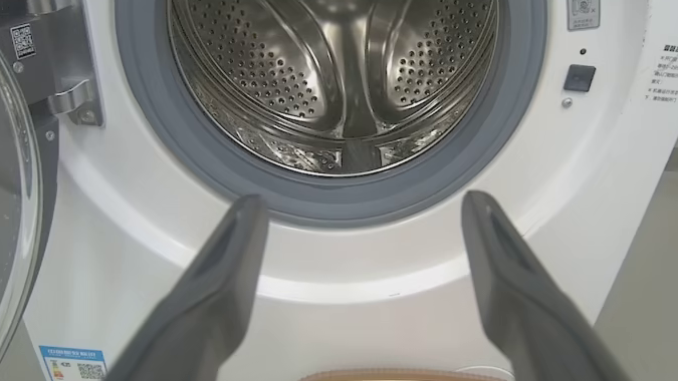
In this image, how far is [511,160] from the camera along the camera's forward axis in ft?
1.402

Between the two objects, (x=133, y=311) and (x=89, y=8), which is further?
(x=133, y=311)

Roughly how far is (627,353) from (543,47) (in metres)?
0.557

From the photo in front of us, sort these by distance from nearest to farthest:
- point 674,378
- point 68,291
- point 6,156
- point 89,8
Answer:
point 6,156
point 89,8
point 68,291
point 674,378

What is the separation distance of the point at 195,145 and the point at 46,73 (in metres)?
0.124

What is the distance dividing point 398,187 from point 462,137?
0.074 metres

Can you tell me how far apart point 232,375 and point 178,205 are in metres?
0.208

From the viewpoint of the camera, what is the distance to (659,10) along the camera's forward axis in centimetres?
33.4

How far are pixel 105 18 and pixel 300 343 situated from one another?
352 millimetres

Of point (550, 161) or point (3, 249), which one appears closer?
point (3, 249)

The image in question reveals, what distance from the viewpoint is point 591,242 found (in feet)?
1.486

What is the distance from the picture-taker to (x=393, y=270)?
0.492 metres

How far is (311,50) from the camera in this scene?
2.354ft

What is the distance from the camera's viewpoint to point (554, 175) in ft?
1.413

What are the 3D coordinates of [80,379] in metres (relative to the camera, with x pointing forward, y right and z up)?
(0.560, -0.274, -0.201)

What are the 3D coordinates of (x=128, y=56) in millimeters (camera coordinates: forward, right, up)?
(372, -161, 102)

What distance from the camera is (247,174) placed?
17.66 inches

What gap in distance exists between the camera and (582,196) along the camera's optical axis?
1.393ft

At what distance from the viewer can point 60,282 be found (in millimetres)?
479

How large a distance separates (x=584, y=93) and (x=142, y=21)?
35.3cm

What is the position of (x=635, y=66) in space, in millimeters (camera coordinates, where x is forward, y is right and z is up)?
(361, 230, 95)

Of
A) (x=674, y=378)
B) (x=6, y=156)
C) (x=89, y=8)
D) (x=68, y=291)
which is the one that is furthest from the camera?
(x=674, y=378)

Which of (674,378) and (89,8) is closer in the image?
(89,8)
